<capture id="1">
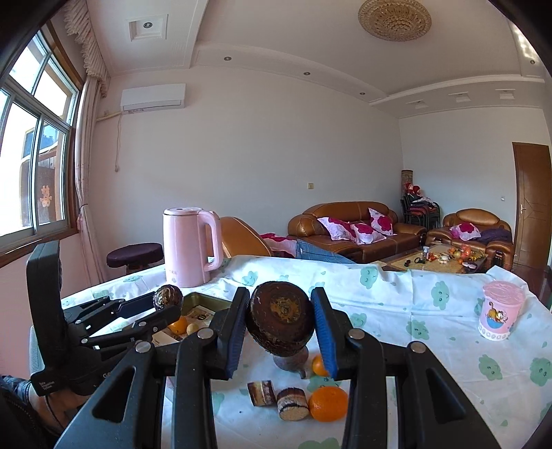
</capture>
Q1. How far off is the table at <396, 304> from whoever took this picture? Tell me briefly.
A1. Maybe 0.38 metres.

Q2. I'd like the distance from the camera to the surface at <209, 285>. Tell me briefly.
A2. It's 0.56 metres away.

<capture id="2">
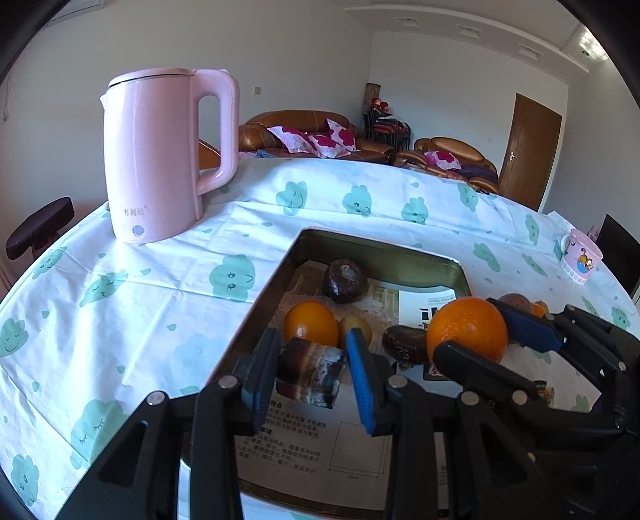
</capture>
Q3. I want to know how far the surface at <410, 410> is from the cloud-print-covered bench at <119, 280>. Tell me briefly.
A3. About 0.27 metres, straight-line.

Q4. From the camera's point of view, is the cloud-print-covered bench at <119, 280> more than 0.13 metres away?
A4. yes

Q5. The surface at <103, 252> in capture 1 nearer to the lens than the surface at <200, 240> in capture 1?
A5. no

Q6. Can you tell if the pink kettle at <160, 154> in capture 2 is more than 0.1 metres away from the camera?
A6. yes

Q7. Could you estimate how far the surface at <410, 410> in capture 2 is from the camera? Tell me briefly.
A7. It's 0.06 metres away.

